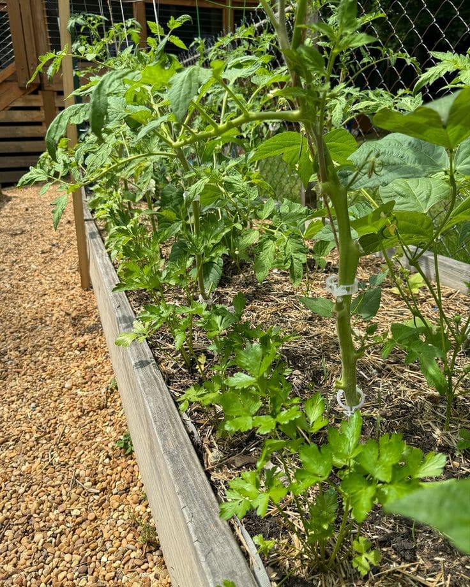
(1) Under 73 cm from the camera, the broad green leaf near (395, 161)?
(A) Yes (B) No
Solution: B
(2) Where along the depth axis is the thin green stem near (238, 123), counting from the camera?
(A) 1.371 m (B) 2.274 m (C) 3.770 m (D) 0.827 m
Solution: D
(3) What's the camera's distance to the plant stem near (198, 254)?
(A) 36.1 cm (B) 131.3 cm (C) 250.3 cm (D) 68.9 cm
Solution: B
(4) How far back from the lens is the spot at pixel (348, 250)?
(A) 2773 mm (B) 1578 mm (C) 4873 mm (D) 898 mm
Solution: D
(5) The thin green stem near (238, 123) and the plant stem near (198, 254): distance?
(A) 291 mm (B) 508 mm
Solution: B
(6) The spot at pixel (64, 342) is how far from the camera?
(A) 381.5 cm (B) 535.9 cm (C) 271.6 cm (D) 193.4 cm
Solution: D
